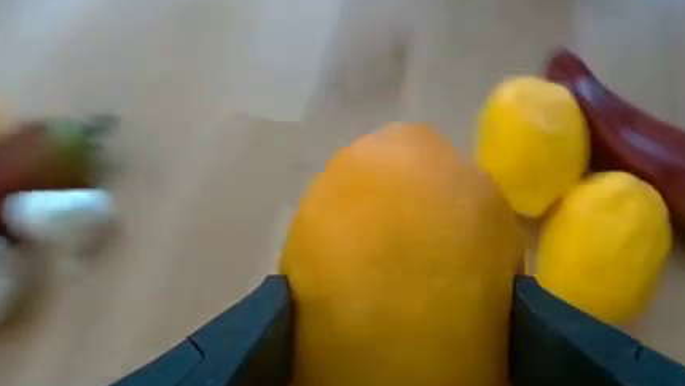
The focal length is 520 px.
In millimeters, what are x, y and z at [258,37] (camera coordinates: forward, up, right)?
(305, 91, -49)

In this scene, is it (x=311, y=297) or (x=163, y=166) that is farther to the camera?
(x=163, y=166)

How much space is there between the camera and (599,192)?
20.5 centimetres

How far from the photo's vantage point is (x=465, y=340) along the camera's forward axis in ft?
0.292

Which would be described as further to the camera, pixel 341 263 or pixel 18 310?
pixel 18 310

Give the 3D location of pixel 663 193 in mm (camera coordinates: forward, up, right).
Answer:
(221, 0, 140)

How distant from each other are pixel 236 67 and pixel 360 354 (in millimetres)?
238

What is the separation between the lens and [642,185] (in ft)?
0.669

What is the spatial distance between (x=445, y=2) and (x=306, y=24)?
0.274 ft

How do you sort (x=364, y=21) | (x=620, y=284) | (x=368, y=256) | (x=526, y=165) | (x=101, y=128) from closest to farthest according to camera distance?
(x=368, y=256), (x=620, y=284), (x=526, y=165), (x=101, y=128), (x=364, y=21)

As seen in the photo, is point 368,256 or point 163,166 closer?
point 368,256

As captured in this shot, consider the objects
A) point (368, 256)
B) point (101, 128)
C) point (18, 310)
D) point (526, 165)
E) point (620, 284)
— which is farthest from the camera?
point (101, 128)

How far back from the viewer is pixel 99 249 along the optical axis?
252 millimetres

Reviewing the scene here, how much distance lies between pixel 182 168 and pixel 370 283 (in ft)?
0.660

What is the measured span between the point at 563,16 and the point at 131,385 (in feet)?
1.015

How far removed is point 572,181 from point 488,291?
14.7cm

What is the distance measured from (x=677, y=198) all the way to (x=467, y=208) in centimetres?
17.1

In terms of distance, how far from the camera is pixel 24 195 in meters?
0.234

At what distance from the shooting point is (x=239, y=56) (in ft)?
0.984

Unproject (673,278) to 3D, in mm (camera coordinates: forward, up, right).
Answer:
(228, -39, 150)

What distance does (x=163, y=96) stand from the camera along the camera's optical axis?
29.0 centimetres

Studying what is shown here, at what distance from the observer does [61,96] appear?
0.295 metres

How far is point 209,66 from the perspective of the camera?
11.74 inches
